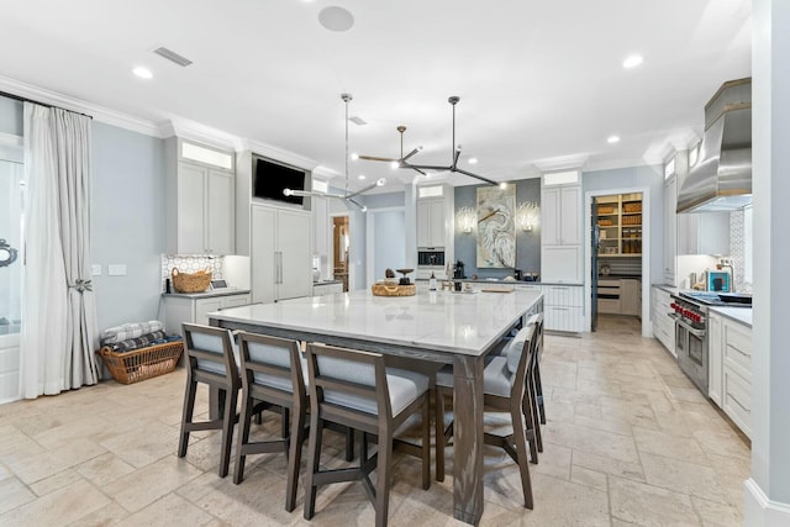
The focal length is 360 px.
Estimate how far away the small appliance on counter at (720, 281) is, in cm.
400.0
